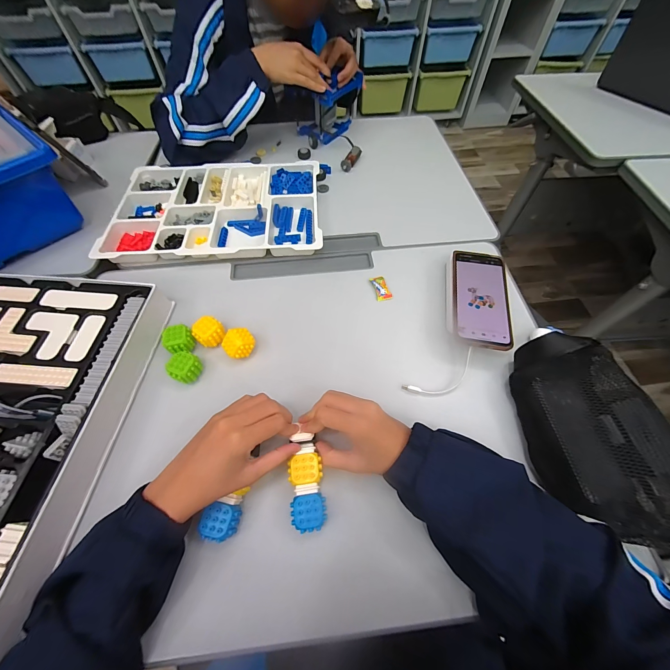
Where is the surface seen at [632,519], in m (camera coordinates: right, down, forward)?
(0.293, 0.182, 0.291)

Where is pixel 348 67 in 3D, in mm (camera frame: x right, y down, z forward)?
(30, -582, 643)

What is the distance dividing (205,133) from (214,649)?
2.593 ft

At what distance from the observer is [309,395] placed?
399 millimetres

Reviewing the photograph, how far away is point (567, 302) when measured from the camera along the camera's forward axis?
48.84 inches

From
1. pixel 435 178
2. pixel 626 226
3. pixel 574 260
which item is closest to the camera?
pixel 435 178

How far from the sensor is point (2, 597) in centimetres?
25.2

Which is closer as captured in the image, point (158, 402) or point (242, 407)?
point (242, 407)

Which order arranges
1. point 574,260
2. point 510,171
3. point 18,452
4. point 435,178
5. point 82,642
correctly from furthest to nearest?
point 510,171, point 574,260, point 435,178, point 18,452, point 82,642

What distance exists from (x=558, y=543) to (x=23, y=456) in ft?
1.75

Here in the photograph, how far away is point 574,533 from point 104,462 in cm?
50.0

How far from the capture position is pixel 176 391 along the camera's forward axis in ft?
1.28

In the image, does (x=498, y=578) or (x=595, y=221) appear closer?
(x=498, y=578)

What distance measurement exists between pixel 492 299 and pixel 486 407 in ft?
0.50

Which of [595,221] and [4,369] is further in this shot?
[595,221]

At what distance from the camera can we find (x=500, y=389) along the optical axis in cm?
39.7

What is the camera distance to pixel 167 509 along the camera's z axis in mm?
258

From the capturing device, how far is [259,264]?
51.8cm

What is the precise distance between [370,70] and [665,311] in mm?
1841

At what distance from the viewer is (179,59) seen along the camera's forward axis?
1.947ft

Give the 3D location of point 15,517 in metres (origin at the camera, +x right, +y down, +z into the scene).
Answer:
(-0.313, 0.179, 0.290)

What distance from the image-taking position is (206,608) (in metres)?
0.29

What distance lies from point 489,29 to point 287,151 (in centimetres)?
177.8
